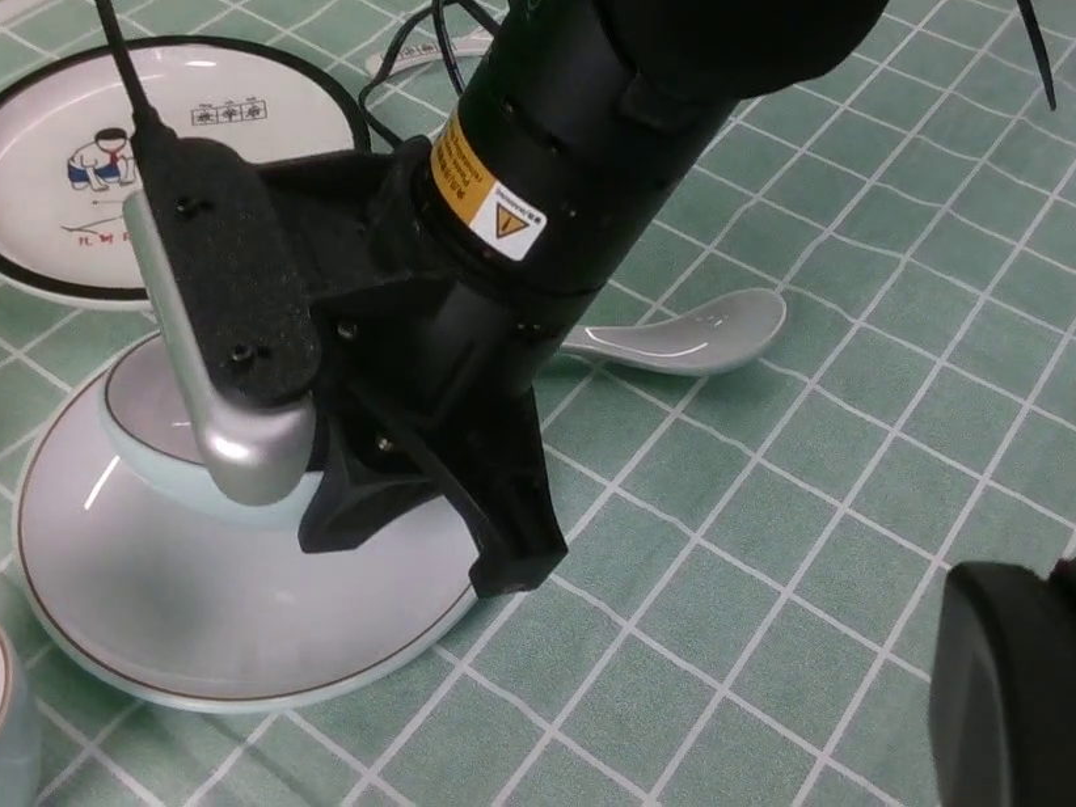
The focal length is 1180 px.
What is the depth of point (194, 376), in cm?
26.5
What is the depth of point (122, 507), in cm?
43.7
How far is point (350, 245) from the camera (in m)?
0.318
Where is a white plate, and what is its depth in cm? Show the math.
Pixel: (220, 621)
Opposite edges: (19, 500), (427, 648)
Size in the image = √((427 - 19)² + (648 - 500)²) = 434 px
Actual size ≈ 15.8 cm
Depth = focal length · actual size / size in the image = 1180 · 15.8 / 434 = 43.0 cm
